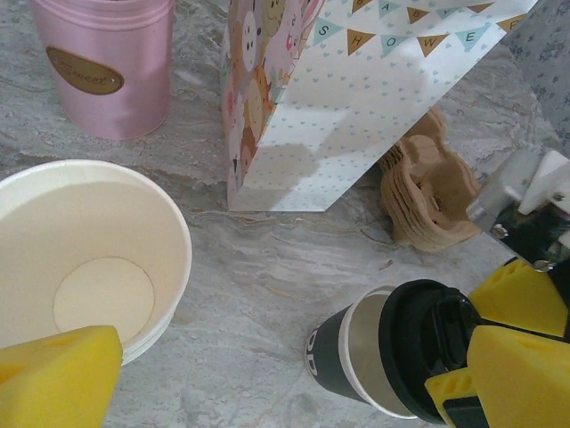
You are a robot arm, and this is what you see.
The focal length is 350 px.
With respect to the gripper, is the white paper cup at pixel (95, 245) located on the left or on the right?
Should be left.
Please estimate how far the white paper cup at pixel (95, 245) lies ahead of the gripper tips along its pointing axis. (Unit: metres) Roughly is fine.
It's 0.12 m.
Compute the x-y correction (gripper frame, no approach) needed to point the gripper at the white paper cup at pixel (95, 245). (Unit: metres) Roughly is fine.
Go 0.13 m left and 0.04 m down.
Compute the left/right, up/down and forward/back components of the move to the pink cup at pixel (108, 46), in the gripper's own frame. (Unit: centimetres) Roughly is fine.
Move the gripper 14 cm left, 7 cm up and 21 cm forward.
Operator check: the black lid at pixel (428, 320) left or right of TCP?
Confirmed: right.
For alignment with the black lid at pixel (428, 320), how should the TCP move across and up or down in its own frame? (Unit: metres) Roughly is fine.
Move 0.08 m right and 0.08 m down.
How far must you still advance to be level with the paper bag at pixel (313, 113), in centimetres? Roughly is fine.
Looks like 18 cm.
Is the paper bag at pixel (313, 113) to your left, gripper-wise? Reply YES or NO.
NO
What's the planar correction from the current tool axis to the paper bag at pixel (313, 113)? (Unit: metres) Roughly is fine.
Shift 0.01 m right and 0.03 m up.
